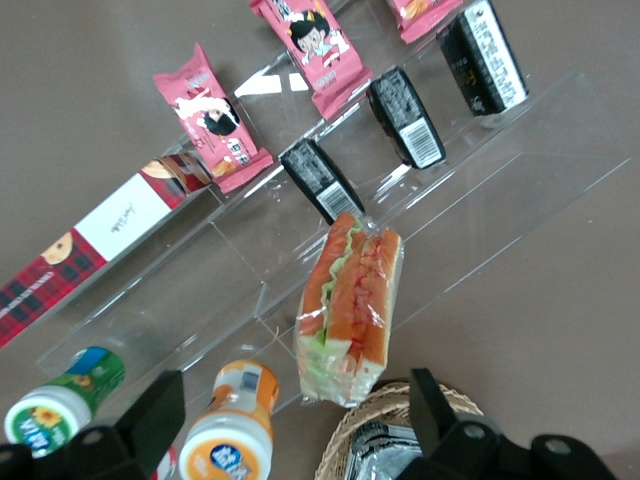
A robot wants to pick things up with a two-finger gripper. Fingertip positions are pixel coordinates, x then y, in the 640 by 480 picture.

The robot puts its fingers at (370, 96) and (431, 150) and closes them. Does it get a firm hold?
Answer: No

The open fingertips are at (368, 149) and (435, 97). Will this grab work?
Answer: Yes

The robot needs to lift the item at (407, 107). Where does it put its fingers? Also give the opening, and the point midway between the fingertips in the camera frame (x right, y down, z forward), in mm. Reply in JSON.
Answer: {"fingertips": [[373, 142], [429, 106]], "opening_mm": 51, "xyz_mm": [60, -90, 300]}

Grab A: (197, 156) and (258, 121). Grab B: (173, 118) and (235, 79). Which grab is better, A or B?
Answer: B

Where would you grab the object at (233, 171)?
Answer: [[161, 102], [250, 107]]

